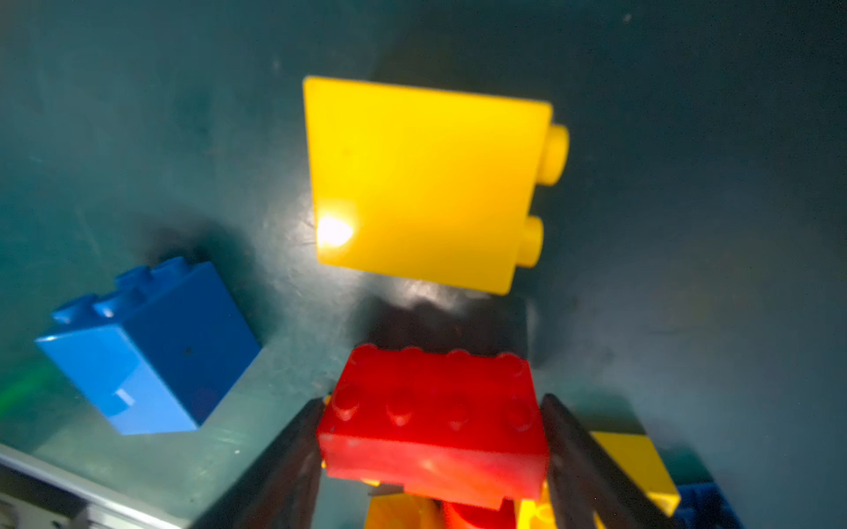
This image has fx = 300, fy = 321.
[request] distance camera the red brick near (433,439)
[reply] Approx. 8.0 cm.
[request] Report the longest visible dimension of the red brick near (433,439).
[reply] Approx. 6.0 cm.
